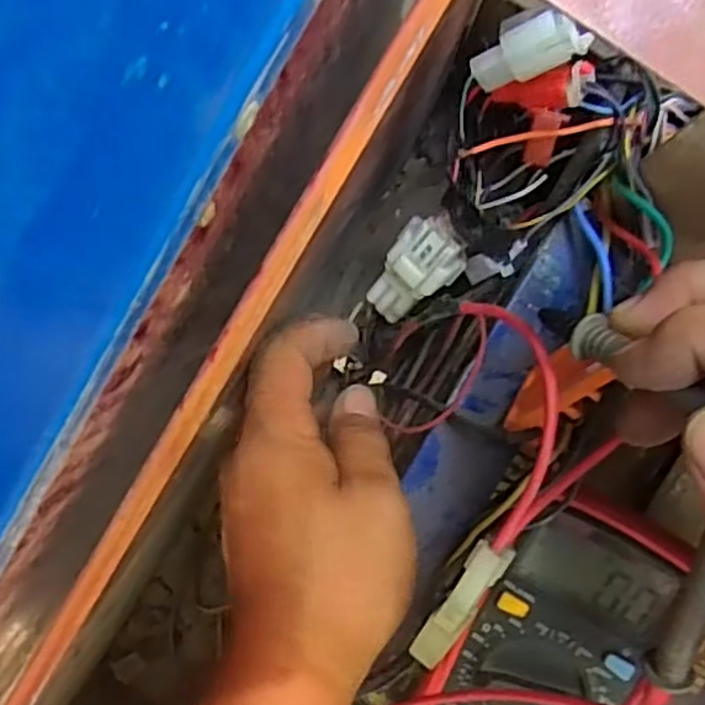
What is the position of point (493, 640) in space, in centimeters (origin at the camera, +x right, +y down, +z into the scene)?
(5.3, 10.7, 27.5)

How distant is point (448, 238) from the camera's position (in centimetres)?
30.0

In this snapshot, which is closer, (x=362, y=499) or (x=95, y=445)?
(x=95, y=445)

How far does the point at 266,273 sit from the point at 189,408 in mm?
42

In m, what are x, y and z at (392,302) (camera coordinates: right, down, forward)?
(0.017, -0.021, 0.329)

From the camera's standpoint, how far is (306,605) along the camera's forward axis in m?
0.251

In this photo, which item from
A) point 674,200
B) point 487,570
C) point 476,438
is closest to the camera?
point 487,570

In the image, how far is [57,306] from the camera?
121 mm

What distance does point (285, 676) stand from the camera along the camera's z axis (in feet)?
0.797

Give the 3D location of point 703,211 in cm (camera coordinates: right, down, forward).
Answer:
(12.7, -5.1, 27.6)

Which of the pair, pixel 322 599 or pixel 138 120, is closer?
pixel 138 120

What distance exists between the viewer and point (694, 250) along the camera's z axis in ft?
0.957

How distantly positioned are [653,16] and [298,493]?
0.177m

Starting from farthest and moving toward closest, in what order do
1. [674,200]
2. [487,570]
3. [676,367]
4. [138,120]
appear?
[674,200] > [487,570] > [676,367] > [138,120]

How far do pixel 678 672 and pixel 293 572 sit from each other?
0.403ft

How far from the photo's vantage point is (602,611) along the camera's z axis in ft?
0.892

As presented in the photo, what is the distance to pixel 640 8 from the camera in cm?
19.0

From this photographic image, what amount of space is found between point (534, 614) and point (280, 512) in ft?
0.332

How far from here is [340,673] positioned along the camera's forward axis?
0.824 ft

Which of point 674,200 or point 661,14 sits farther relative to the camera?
point 674,200

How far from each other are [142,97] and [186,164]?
3.1 centimetres

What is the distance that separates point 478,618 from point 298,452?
0.092 meters

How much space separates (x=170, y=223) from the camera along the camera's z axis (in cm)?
15.1
